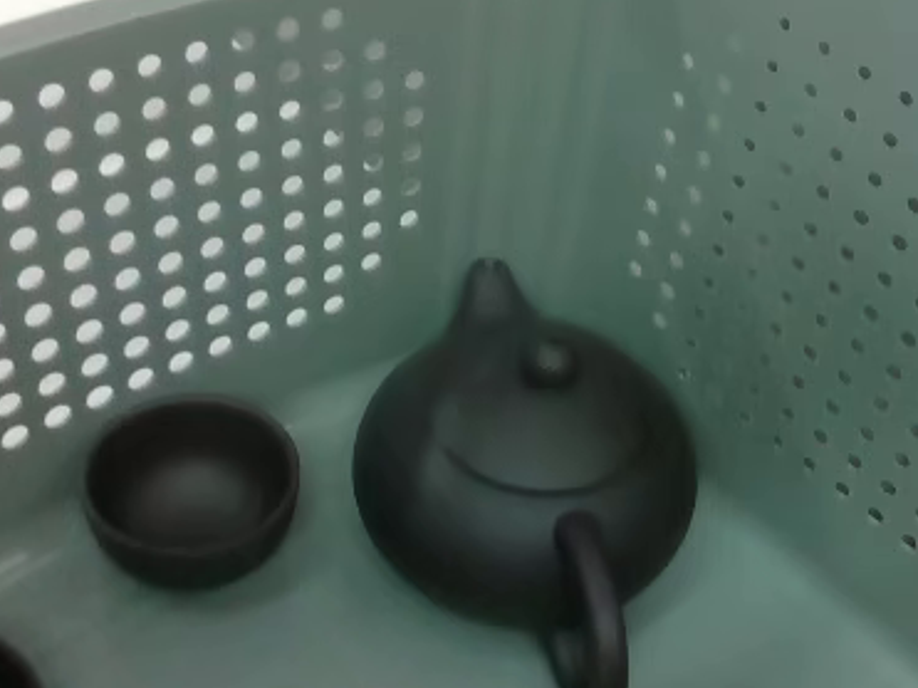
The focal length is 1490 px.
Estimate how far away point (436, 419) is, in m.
0.346
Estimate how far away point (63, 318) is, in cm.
32.0
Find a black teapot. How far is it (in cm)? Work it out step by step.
Position in the image: (525, 473)
Edges: (392, 375), (654, 575)
Apparent span = √((654 − 392)² + (575 − 375)²) = 330 px
True span ≈ 7.9 cm
Distance = focal length × true span ÷ apparent span = 1490 × 7.9 ÷ 330 = 35.7 cm
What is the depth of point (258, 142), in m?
0.326
